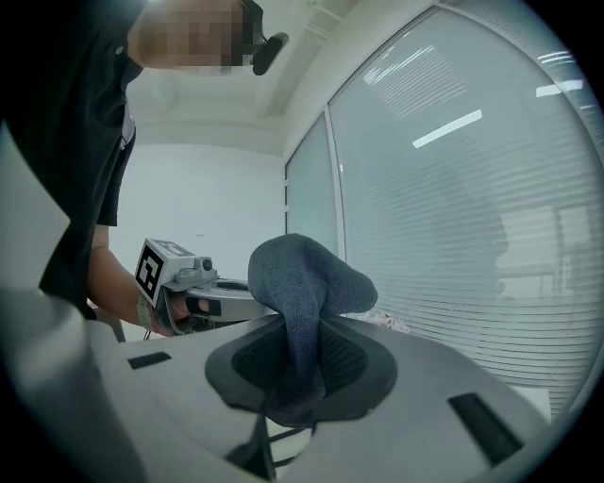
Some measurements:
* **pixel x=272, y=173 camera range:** 1.606 m
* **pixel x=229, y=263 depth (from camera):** 1.337 m
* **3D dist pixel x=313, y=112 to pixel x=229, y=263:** 1.650 m
